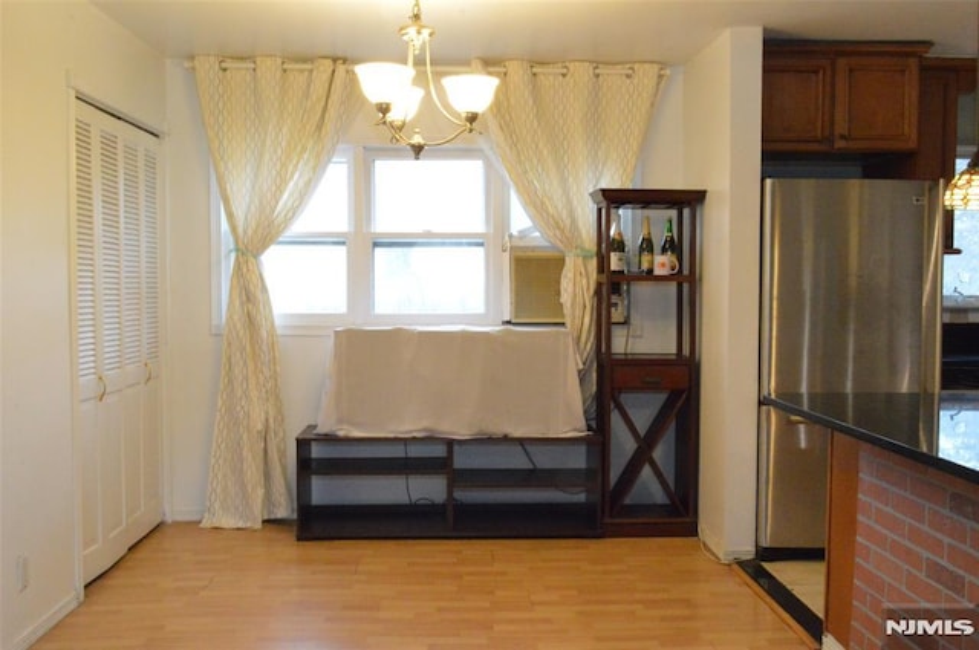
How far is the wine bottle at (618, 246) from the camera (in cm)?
414.8
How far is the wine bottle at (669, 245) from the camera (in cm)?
413.3
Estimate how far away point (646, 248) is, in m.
4.129
